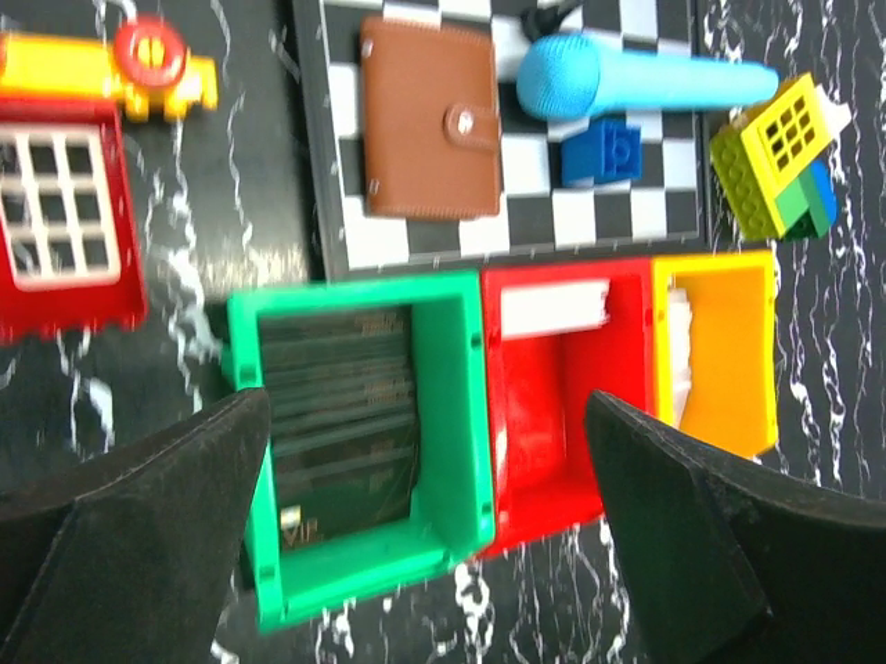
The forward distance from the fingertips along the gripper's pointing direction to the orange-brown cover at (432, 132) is 19.6 cm.
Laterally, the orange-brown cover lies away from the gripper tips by 0.1 cm to the right.
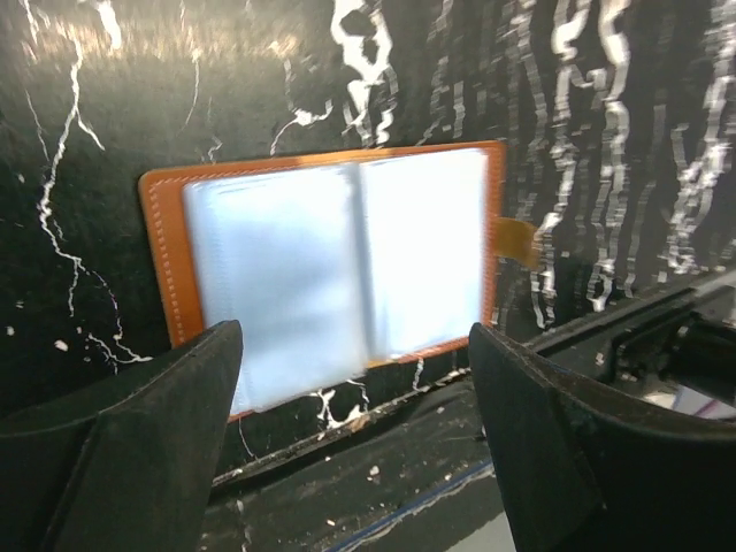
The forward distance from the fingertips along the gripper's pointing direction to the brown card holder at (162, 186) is 4.2 cm.
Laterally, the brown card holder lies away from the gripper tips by 6.6 cm to the left.
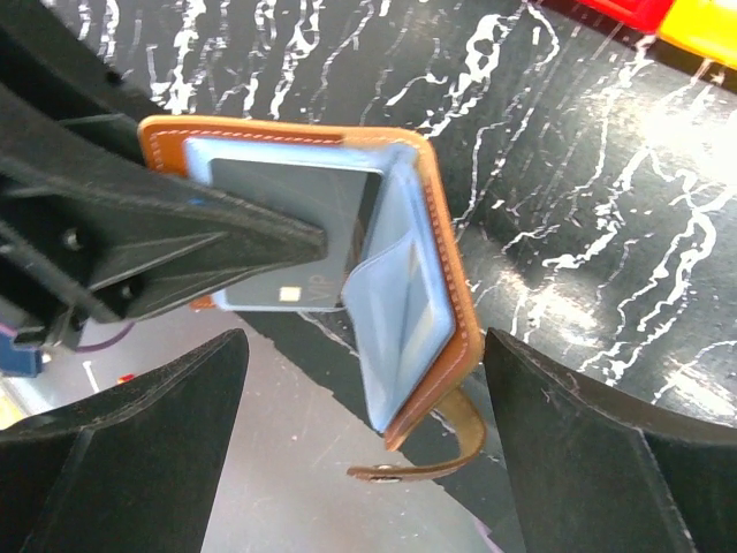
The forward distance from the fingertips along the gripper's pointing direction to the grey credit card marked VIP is 3.8 cm.
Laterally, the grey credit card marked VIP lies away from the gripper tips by 1.4 cm to the left.
